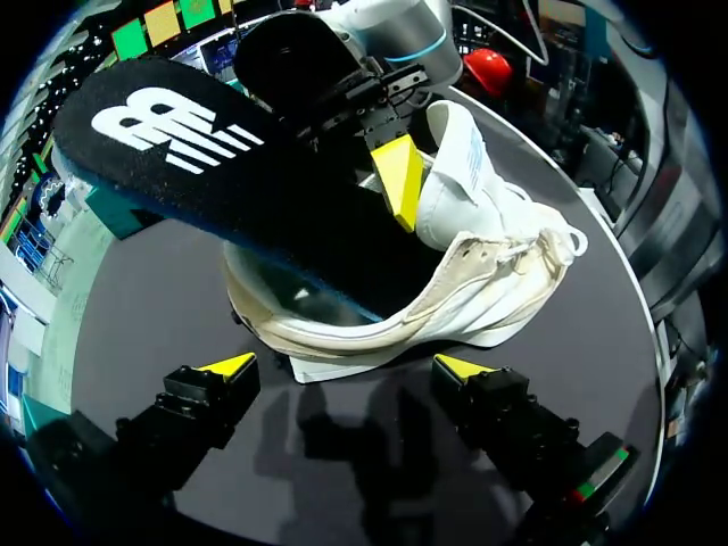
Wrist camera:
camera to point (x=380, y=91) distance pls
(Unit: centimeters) 11.4cm.
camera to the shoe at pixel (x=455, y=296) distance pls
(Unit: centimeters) 11.1cm.
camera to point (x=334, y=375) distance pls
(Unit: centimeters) 16.9cm.
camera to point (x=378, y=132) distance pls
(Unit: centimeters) 11.0cm.
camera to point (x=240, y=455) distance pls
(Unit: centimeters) 14.1cm.
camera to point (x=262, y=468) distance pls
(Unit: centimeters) 13.5cm.
